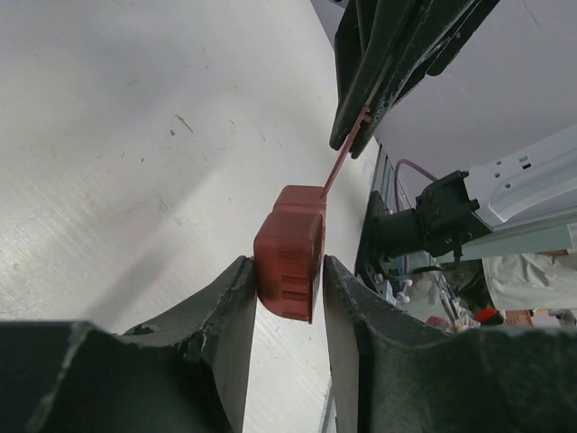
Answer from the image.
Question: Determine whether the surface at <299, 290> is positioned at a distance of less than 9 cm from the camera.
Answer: No.

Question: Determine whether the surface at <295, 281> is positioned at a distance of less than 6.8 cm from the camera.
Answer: No.

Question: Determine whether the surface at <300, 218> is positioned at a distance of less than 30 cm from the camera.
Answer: Yes.

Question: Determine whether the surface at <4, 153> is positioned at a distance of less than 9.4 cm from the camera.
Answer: No.

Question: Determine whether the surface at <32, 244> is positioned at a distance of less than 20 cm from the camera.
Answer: Yes.

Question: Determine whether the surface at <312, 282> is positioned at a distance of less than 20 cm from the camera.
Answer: Yes.

